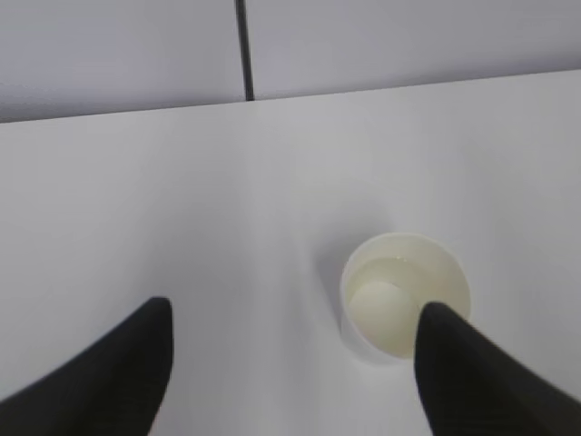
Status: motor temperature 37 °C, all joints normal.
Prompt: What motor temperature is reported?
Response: 37 °C

Prompt: How much distance separates the camera from the cup at pixel <405, 295>? Use millimetres. No need to be exact. Answer in JSON.
Response: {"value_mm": 318}

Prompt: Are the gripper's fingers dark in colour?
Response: Yes, both of the gripper's fingers are dark.

Prompt: How far away from the viewer does the surface at <443, 283> sit? Use millimetres. No need to be exact. Answer in JSON.
Response: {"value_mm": 275}

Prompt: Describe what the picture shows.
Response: A cream-coloured, round, open-topped container sits on a plain white surface, with two dark gripper fingers at the bottom of the view.

Prompt: how about the surface at <187, 190>, is it farther than 860 mm from the camera
Answer in JSON.
Response: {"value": false}

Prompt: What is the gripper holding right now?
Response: Nothing, it's empty.

